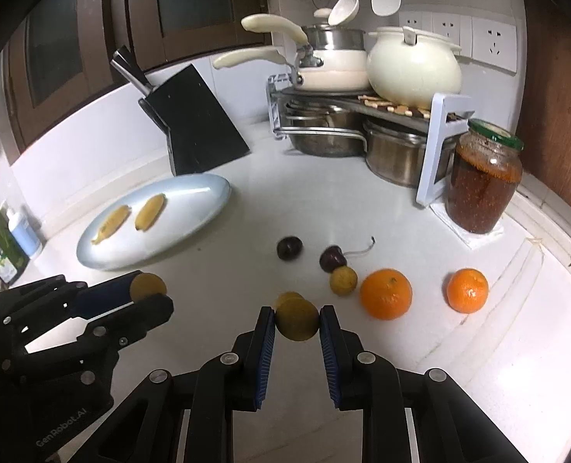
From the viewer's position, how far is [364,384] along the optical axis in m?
0.065

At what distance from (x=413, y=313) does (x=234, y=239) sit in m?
0.227

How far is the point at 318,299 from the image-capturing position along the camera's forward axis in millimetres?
222

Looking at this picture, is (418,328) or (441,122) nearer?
(418,328)

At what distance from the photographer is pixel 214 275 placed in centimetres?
26.2

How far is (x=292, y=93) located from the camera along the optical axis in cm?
41.8

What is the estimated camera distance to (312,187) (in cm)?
38.1

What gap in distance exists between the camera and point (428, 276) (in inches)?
8.78

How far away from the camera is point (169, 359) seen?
185 mm

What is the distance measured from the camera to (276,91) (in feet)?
1.564

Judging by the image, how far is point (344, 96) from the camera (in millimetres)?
361

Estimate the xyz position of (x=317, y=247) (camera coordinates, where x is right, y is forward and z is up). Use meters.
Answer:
(0.037, 0.276, -0.018)

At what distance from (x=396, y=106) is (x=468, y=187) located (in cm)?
15.5

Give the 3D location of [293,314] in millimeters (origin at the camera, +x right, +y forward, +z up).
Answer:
(4, 114, -41)

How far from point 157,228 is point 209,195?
10.2cm

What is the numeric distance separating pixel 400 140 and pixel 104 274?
19.11 inches

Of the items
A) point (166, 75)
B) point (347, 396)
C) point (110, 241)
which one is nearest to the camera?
point (347, 396)

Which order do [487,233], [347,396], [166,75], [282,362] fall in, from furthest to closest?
[166,75] → [487,233] → [282,362] → [347,396]

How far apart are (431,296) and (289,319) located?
0.174 meters

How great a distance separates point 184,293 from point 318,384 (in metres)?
0.171

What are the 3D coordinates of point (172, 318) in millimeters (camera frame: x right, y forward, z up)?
(-121, 220, -90)

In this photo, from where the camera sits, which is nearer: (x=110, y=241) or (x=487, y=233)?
(x=487, y=233)

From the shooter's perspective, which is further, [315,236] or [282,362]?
[315,236]
